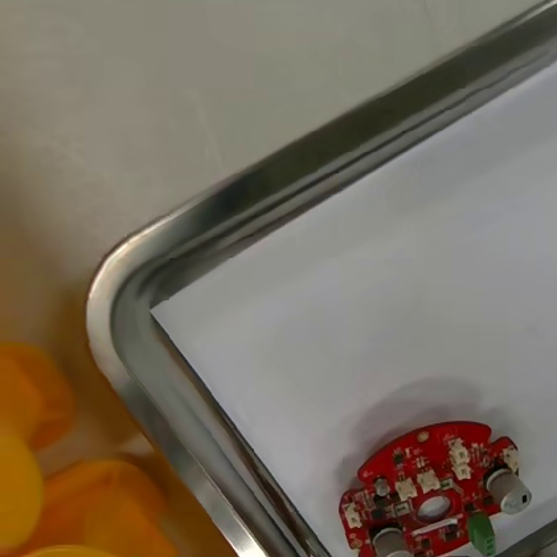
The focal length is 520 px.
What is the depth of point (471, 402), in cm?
24.9
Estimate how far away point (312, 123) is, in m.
0.203
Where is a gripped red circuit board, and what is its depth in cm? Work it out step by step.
Location: (433, 488)
Edges: (342, 518), (518, 465)
Apparent span = √((518 − 342)² + (518 − 465)²) = 184 px
True span ≈ 8.8 cm
Depth = focal length × true span ÷ apparent span = 520 × 8.8 ÷ 184 = 24.9 cm
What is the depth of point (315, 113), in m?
0.202
